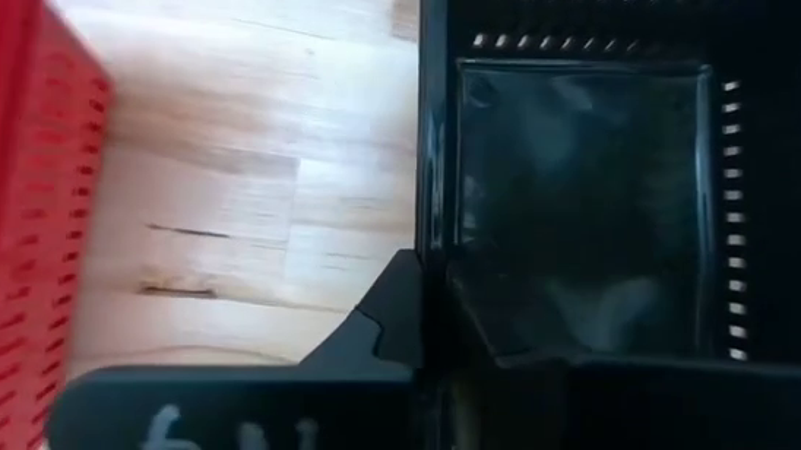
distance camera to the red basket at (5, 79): 104 millimetres.
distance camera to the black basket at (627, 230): 161 millimetres.
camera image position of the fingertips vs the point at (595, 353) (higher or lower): Higher.
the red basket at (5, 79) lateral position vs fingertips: 93 millimetres to the left.
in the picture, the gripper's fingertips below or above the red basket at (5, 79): Below.
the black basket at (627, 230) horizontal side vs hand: Right.
